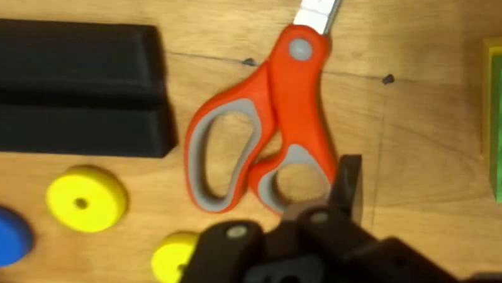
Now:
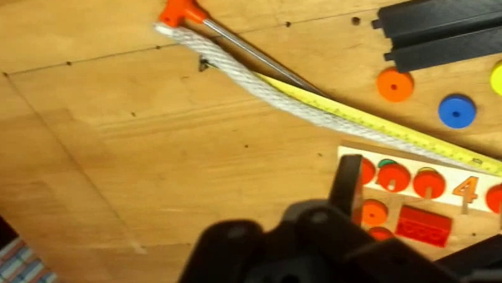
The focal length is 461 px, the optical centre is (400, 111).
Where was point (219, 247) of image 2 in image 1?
on the gripper
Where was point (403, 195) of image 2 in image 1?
out of view
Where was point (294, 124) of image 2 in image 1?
out of view
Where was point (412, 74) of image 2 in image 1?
out of view
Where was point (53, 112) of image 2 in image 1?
out of view
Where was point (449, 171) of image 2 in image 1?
out of view
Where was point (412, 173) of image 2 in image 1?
out of view
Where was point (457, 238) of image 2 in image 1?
out of view
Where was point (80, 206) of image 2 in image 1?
out of view
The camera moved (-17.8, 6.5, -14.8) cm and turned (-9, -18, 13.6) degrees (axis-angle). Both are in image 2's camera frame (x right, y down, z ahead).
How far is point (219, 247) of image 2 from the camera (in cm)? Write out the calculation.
Same point in image 1: it moves with the camera, so can't triangulate
Estimated depth ≈ 10.1 cm
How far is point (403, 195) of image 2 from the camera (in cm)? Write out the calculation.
Same point in image 1: out of view, so can't triangulate
Estimated depth ≈ 55.9 cm
